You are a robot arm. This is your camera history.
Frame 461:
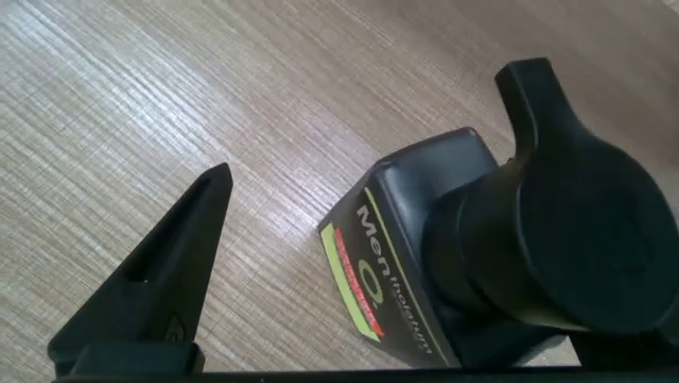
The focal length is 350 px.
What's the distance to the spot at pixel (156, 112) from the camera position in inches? 6.8 inches
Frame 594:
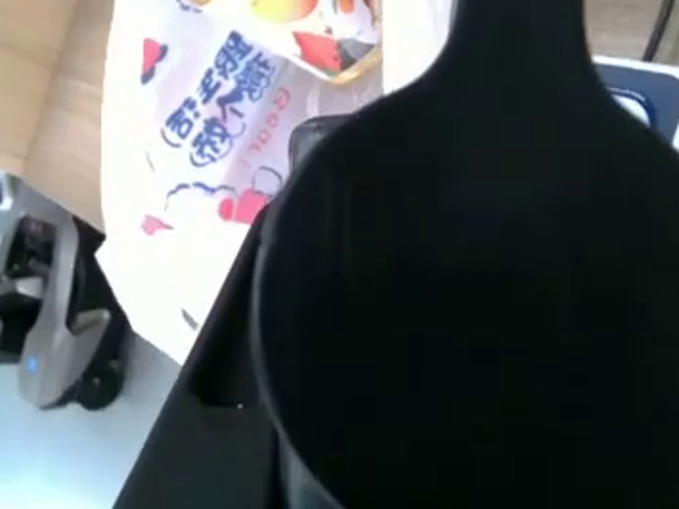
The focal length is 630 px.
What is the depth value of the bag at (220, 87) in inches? 18.9 inches
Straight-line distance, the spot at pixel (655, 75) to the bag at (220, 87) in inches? 12.9 inches
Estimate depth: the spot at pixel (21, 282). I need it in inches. 72.8 inches
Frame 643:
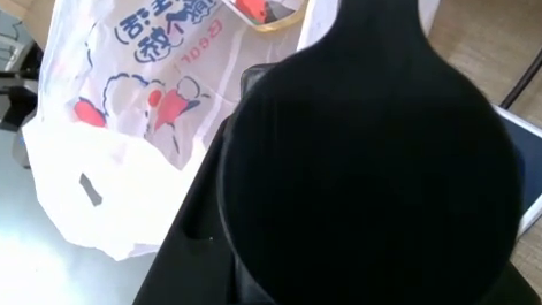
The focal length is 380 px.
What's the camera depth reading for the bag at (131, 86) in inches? 14.6 inches
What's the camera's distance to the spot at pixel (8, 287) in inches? 71.2 inches
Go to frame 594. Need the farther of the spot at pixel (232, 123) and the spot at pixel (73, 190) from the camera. the spot at pixel (73, 190)
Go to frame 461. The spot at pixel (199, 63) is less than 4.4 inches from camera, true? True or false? false
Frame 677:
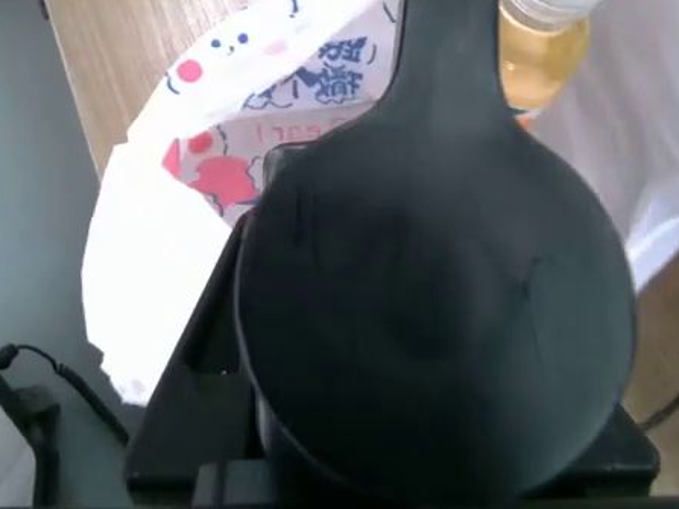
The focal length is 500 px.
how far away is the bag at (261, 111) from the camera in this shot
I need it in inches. 13.5 inches
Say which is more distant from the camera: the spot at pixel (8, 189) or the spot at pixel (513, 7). the spot at pixel (8, 189)
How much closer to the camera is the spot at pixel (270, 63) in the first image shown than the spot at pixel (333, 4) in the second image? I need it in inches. 7.3 inches
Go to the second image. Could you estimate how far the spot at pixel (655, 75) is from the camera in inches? 9.4 inches
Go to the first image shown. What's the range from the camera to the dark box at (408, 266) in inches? 3.7 inches
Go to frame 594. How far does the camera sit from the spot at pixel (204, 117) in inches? 18.9 inches
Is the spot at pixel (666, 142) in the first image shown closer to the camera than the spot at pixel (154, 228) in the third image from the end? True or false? true
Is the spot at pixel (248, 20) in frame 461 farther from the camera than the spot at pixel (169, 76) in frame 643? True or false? false
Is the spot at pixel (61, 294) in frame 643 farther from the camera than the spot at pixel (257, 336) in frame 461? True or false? true
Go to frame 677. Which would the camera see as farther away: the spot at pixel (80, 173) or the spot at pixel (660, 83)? the spot at pixel (80, 173)
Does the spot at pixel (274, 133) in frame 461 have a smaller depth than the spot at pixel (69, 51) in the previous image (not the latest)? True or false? true
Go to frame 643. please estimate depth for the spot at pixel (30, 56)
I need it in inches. 67.6 inches
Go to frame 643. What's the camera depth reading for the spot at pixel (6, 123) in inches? 67.9 inches
